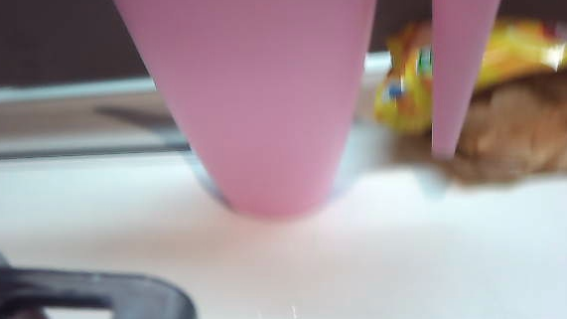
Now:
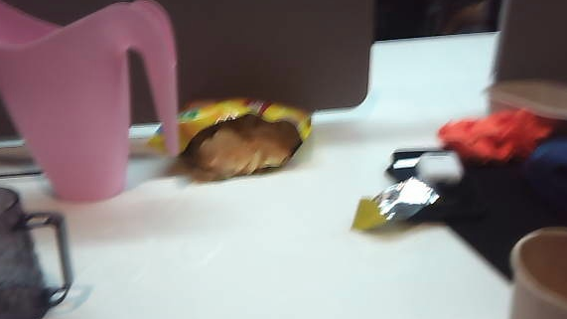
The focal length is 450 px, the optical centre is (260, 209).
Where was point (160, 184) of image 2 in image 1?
[390, 184]
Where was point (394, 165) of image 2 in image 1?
out of view
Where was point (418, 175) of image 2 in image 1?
out of view
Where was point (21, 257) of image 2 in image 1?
out of view
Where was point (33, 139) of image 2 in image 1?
[198, 127]
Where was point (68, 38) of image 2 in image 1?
out of view
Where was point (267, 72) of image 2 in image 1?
out of view
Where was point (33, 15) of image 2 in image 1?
out of view
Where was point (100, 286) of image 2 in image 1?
out of view
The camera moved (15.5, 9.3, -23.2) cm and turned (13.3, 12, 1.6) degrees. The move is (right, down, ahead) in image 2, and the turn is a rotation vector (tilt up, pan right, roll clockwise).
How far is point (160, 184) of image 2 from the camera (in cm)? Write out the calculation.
Match in image 1: (390, 184)
Lens distortion: small
Corrected for the turn = (390, 184) rotated by (-13.3, -12, -1.6) degrees = (294, 286)
Disparity in x = 294 − 160 = 134 px
Pixels from centre = 294 − 260 = 34 px
Depth = (focal length × move right − pixels from centre × move ahead) ÷ disparity = (450 × 15.5 − 34 × (-23.2)) ÷ 134 = (6975 − (-788.8)) ÷ 134 = 7763.8 ÷ 134 = 57.9 cm
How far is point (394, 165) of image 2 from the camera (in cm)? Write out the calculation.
Match in image 1: out of view, so can't triangulate
Depth ≈ 55.4 cm
